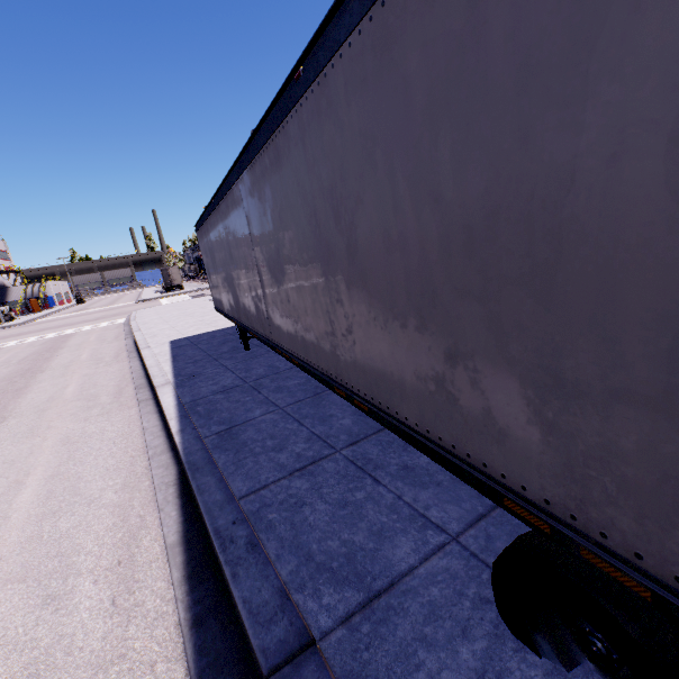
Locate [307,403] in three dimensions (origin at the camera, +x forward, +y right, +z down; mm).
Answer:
(5830, -519, 1029)

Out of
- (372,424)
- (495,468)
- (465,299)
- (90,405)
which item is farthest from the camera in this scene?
(90,405)

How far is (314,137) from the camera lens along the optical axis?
2.81 metres

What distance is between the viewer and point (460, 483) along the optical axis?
3.43m

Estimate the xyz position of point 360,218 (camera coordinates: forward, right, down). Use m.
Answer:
(2.50, 0.14, -0.84)

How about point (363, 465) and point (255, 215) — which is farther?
point (255, 215)

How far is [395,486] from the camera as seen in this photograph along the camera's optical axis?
11.6 feet

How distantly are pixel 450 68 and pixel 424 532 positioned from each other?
3.08 m

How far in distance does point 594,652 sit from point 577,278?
1877 millimetres

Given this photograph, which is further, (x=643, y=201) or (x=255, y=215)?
(x=255, y=215)

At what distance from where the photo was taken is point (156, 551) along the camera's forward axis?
3.57 meters

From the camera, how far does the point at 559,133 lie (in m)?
1.23

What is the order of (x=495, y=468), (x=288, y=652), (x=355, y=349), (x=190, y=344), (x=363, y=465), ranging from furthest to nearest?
(x=190, y=344) > (x=363, y=465) > (x=355, y=349) > (x=288, y=652) > (x=495, y=468)

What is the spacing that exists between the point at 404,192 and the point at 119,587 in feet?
13.2

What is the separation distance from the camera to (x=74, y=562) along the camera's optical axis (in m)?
3.60

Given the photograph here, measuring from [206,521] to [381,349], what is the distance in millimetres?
2461

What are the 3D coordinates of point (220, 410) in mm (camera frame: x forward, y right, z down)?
(6090, -2012, 1210)

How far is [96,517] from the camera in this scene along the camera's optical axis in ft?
13.9

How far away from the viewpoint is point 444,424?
2.22 meters

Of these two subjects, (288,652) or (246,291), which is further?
(246,291)

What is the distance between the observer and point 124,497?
179 inches

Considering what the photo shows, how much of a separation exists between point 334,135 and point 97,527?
4.74m

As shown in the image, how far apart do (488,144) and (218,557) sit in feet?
11.7
